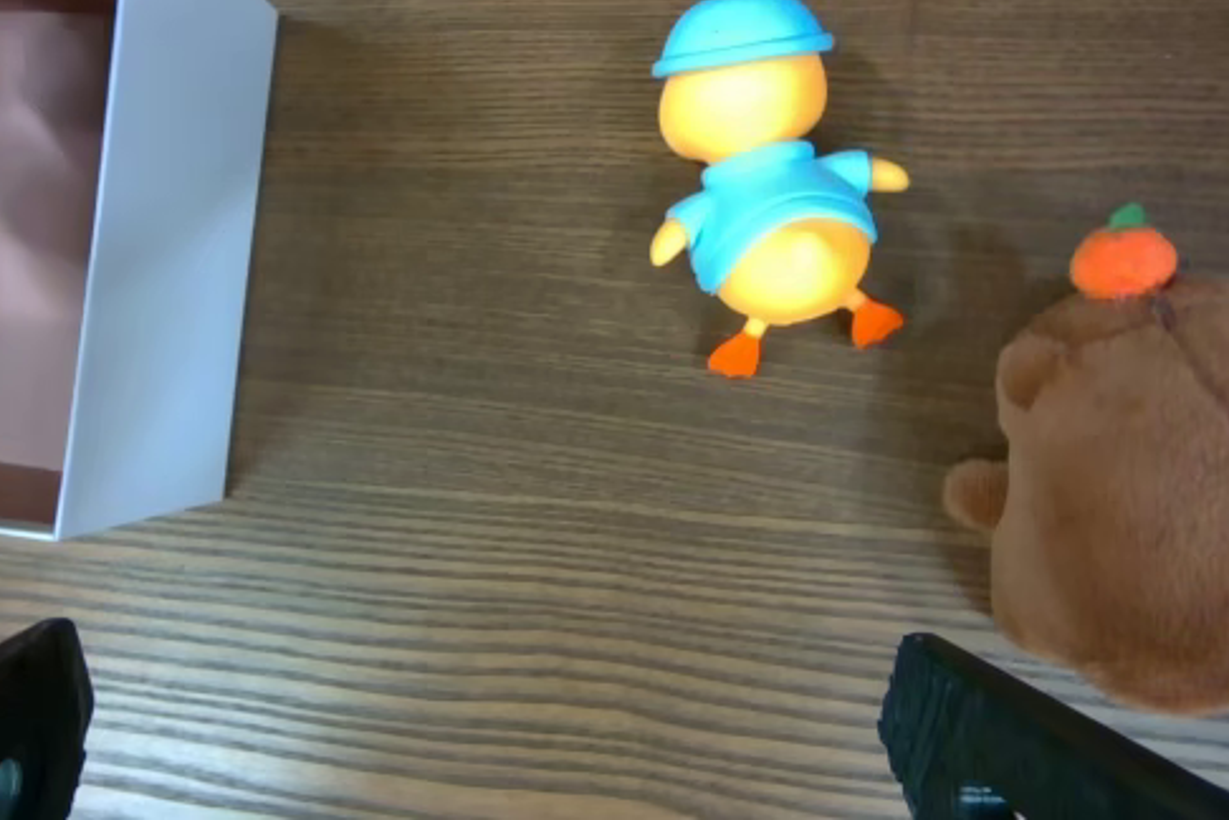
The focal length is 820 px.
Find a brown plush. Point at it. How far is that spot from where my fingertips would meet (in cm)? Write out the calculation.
Where the fingertips would meet: pixel (498, 662), depth ≈ 9.5 cm
Brown plush: pixel (1146, 504), depth ≈ 19.5 cm
Ahead = object depth − fingertip depth = 19.5 − 9.5 = 10.0 cm
Right of the fingertips ≈ 15.6 cm
Down from the fingertips ≈ 0.0 cm
Total distance = √(ahead² + right² + down²) = √(10.0² + 15.6² + 0.0²) = 18.5 cm
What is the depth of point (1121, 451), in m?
0.201
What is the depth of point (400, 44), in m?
0.307
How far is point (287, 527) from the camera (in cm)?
30.7
